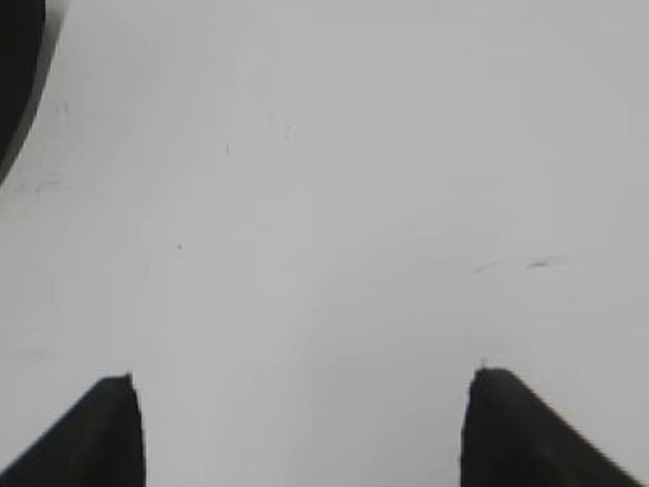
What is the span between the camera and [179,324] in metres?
0.374

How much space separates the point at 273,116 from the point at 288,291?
0.116m

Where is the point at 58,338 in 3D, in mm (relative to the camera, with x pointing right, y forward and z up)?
(-120, 370, -43)

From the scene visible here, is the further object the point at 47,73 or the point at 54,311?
the point at 47,73

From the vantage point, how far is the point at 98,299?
38.2cm

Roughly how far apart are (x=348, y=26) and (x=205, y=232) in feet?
0.566

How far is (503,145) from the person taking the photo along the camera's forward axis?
443 mm

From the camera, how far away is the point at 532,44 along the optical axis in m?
0.490

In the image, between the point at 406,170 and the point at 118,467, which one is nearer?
the point at 118,467

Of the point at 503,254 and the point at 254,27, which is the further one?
the point at 254,27

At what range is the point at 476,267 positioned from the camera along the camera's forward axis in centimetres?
39.5

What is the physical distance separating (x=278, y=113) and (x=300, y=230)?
8.3 centimetres

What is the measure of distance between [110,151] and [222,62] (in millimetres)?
89

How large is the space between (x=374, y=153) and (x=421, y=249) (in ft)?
0.217

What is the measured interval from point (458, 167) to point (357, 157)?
5.3 centimetres

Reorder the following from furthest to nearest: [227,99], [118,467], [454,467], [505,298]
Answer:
[227,99], [505,298], [454,467], [118,467]

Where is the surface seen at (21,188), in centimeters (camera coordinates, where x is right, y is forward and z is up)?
(-15.5, 42.2, 2.8)

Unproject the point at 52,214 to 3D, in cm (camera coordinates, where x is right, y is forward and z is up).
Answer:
(-13.6, 41.3, 1.5)

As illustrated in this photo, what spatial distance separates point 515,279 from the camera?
0.391m

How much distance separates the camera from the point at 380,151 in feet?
1.439

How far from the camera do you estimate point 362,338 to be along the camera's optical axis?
1.216 feet

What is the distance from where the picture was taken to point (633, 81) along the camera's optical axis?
1.549 feet

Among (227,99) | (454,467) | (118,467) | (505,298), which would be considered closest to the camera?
(118,467)
